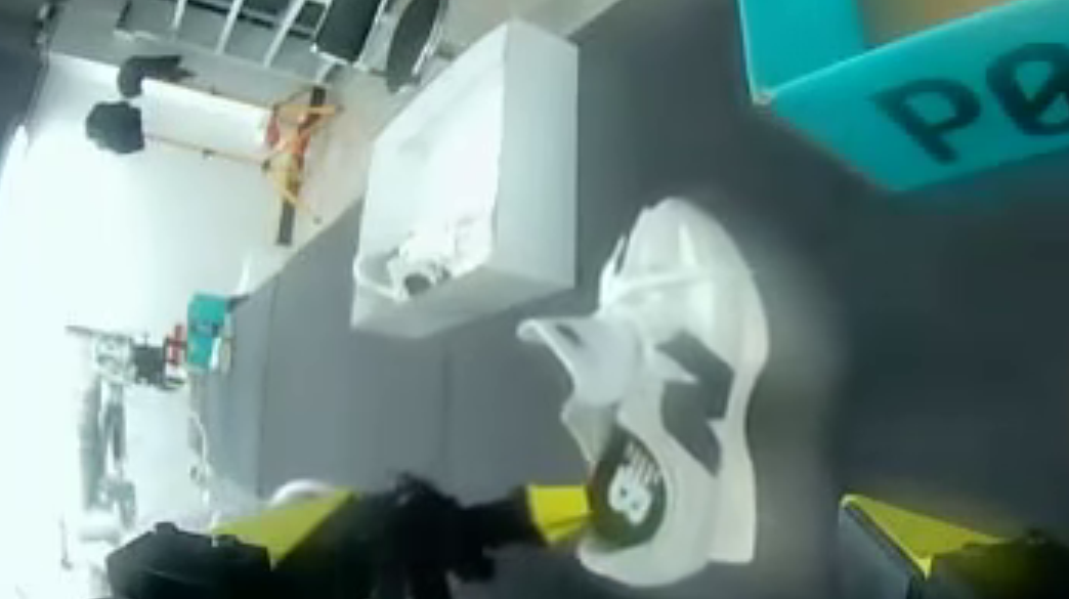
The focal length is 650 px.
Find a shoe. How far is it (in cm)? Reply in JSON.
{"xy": [668, 357], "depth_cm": 42.3}
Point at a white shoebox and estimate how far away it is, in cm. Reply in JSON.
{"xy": [440, 158], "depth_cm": 90.9}
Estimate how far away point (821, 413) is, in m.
0.417
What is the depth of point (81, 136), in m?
3.566
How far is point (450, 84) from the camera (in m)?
0.788
